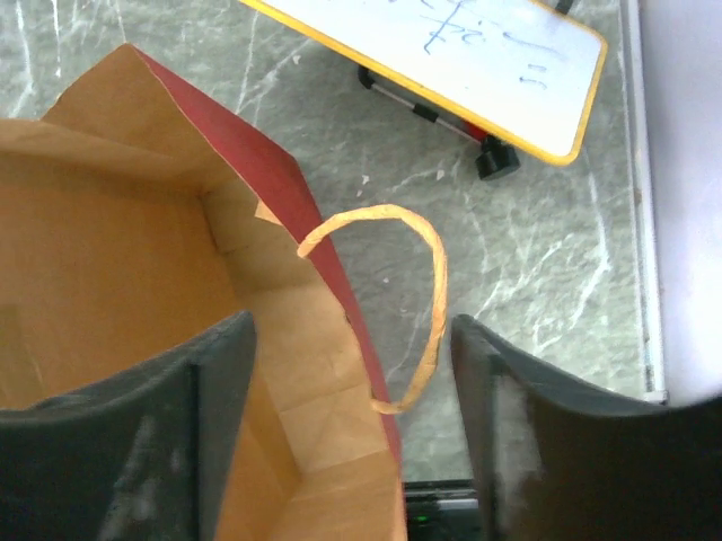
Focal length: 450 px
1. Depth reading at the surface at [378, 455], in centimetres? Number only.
44.8
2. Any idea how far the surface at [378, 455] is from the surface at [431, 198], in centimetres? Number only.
26.8
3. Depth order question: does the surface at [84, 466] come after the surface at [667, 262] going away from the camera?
no
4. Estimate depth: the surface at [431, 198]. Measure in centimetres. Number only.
46.1
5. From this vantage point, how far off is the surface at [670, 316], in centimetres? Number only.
46.1
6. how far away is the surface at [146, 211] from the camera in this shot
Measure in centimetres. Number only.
34.9
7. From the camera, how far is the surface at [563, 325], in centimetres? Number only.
45.6
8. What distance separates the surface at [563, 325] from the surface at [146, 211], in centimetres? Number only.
40.6
